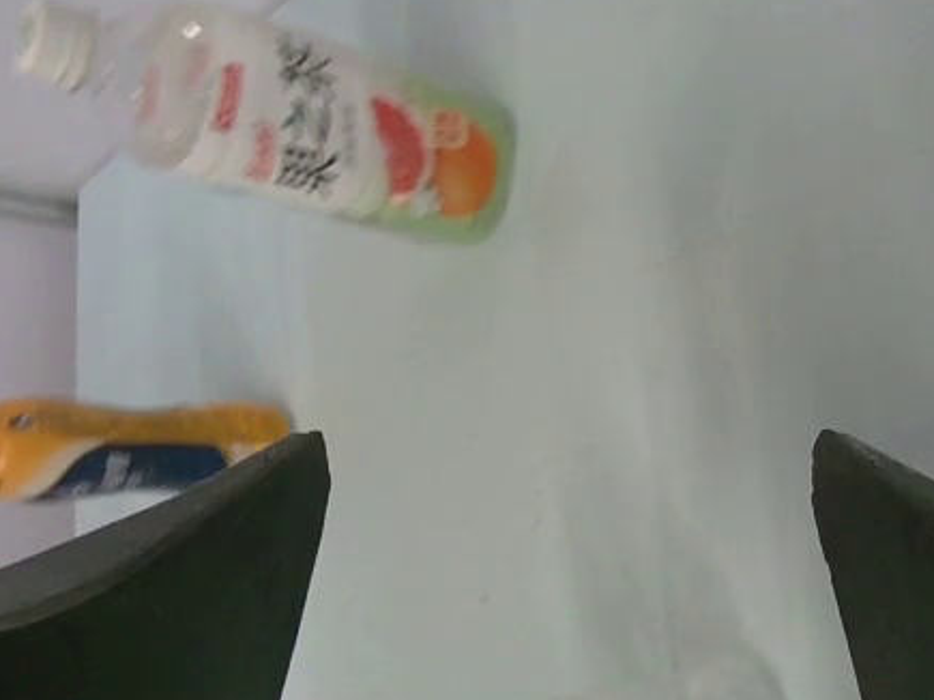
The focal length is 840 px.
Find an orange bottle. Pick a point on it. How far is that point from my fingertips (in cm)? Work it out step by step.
Where the fingertips would meet: pixel (567, 448), depth ≈ 14.9 cm
Orange bottle: pixel (28, 449), depth ≈ 45.3 cm
Ahead = object depth − fingertip depth = 45.3 − 14.9 = 30.4 cm
Right of the fingertips ≈ -29.6 cm
Down from the fingertips ≈ 3.6 cm
Straight-line distance = √(ahead² + right² + down²) = √(30.4² + (-29.6)² + 3.6²) = 42.6 cm
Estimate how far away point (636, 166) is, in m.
0.406
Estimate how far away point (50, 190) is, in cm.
89.7
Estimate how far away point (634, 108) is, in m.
0.409
